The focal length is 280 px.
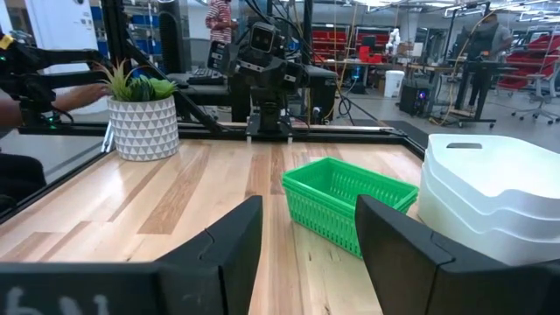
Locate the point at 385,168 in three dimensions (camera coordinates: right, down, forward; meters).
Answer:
(0.252, 0.024, 0.688)

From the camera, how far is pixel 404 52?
433.0 cm

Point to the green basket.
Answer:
[347,201]

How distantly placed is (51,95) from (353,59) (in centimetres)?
432.4

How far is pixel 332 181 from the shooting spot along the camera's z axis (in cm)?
49.0

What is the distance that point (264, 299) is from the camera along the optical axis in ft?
0.992

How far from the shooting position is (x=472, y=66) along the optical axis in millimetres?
4140

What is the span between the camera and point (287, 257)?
368 mm

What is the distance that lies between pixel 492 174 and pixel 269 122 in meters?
0.525

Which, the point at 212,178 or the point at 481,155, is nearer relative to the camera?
the point at 481,155

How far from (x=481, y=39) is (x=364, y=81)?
5.612ft

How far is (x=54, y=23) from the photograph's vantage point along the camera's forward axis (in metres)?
3.560

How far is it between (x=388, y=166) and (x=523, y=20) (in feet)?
16.602

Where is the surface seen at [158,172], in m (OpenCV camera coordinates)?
(-0.264, 0.030, 0.600)

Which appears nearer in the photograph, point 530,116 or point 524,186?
point 524,186

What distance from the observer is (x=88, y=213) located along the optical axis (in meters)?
0.450

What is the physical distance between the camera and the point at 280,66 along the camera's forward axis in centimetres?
57.3

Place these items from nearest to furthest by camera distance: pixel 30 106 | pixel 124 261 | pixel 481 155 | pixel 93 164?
pixel 124 261, pixel 481 155, pixel 93 164, pixel 30 106
